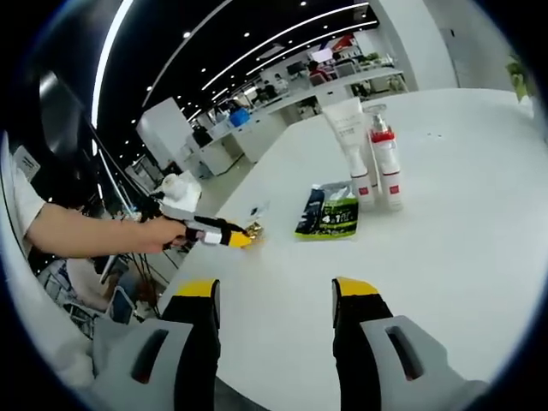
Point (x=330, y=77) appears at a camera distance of 3.4 metres.
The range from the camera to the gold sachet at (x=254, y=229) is 0.4 metres.
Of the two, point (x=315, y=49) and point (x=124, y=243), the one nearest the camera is point (x=124, y=243).
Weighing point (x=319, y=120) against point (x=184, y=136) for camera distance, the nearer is point (x=319, y=120).
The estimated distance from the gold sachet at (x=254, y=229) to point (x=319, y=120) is 0.7 metres.
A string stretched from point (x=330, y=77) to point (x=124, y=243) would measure 4.7 metres.
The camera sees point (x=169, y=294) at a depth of 0.4 metres.
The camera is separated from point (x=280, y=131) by 2.7 metres.
